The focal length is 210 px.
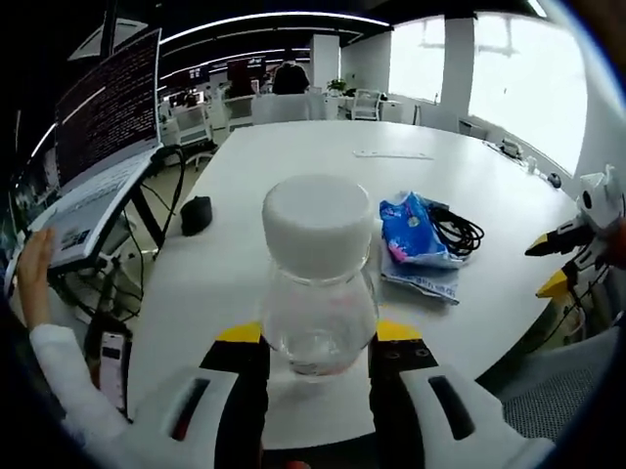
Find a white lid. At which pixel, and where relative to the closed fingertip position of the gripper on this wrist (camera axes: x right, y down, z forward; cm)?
(319, 227), offset (0.3, -5.2, -7.4)

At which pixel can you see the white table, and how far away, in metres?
(294, 166), 0.501 metres

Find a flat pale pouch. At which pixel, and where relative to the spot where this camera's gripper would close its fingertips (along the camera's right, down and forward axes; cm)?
[423, 277], offset (12.8, 0.4, 9.9)

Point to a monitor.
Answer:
(109,99)

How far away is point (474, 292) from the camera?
21.5cm

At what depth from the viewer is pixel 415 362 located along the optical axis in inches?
2.55

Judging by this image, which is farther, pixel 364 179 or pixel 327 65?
pixel 327 65

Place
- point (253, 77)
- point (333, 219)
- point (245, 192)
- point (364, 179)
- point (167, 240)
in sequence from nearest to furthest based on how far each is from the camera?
point (333, 219) < point (167, 240) < point (245, 192) < point (364, 179) < point (253, 77)

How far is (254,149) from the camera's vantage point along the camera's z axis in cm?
62.3

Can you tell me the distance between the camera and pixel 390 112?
116.81 inches

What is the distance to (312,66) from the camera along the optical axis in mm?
4404

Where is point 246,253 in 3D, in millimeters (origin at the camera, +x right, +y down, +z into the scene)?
(-100, 29, 275)

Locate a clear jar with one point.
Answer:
(321, 292)

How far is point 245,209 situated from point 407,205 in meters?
0.277

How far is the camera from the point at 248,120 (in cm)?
214.9

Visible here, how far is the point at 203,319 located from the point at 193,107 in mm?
2961

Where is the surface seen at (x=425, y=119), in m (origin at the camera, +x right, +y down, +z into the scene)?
(0.874, -0.924, 1.342)

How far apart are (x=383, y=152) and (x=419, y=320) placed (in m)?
0.543

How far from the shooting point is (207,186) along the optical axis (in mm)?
435

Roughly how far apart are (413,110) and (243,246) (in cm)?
414.0

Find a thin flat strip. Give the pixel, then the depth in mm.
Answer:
(394, 153), 599 mm

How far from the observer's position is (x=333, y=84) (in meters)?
3.007

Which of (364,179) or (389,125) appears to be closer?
(364,179)
